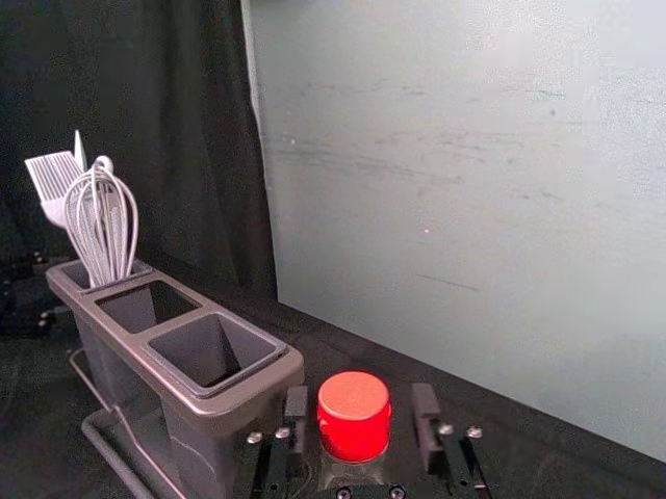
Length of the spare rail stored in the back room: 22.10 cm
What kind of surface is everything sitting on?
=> A dark, black surface, probably fabric-covered.
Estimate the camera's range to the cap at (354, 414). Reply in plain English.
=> Seen from the camera, the cap at (354, 414) lies at a depth of 6.1 inches.
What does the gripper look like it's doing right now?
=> It seems to be lining up to grasp, or releasing, the red-topped object between its open fingers.
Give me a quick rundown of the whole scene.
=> A gripper's two dark fingers sit on either side of an object with a round red top. To the left is a dark utensil holder with three compartments, the far one holding a whisk and other light-colored utensils. Behind are a black curtain and a pale grey panel with scuff marks.
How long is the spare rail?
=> The spare rail is 22.10 cm long.
